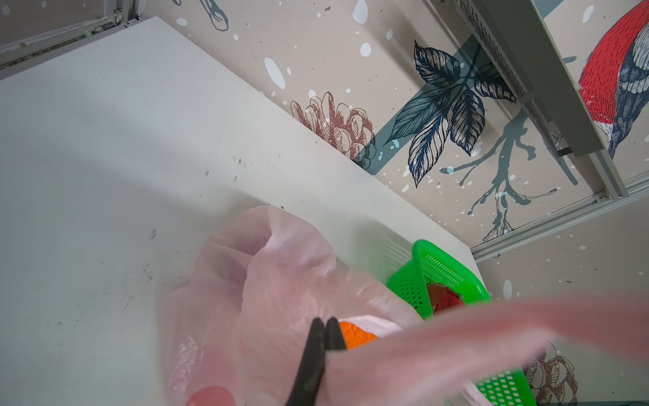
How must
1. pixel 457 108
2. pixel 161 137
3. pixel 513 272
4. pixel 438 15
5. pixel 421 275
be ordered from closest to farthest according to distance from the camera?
1. pixel 161 137
2. pixel 421 275
3. pixel 438 15
4. pixel 457 108
5. pixel 513 272

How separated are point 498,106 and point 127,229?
0.729 meters

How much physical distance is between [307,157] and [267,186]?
0.483ft

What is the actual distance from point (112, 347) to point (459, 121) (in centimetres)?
70.7

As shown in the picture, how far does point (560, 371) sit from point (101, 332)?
3.224 ft

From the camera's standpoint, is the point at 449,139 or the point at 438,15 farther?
the point at 449,139

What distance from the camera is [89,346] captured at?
0.180m

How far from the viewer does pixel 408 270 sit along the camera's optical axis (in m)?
0.402

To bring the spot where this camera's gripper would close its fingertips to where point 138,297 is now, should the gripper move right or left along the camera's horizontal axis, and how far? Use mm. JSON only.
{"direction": "left", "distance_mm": 172}

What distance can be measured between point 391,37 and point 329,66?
13.5 centimetres

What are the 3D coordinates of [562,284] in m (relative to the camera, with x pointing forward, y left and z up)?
(0.680, -0.715, -0.242)

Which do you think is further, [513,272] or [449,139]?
[513,272]

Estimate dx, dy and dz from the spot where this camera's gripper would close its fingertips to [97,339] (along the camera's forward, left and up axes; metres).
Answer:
(0.090, 0.182, -0.056)

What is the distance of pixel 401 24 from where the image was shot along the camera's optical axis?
0.445 m

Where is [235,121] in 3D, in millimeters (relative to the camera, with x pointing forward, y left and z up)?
(418, 160, 131)

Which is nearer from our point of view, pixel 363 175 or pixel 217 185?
pixel 217 185

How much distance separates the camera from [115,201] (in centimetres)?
24.0

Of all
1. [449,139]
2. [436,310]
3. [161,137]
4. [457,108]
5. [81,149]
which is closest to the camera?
[81,149]

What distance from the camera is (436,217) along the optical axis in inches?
31.51

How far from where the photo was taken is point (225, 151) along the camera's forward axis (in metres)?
0.369

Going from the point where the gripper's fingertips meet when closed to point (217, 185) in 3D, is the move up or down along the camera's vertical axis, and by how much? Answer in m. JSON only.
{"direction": "up", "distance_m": 0.067}

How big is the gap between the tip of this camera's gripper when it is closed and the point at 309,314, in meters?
0.069

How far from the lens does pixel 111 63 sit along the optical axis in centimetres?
31.8

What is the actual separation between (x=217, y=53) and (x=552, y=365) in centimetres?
112.6

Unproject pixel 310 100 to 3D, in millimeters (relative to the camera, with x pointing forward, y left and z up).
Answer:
(546, 31, 216)

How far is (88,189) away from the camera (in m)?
0.230

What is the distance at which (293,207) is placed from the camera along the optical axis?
0.398 m
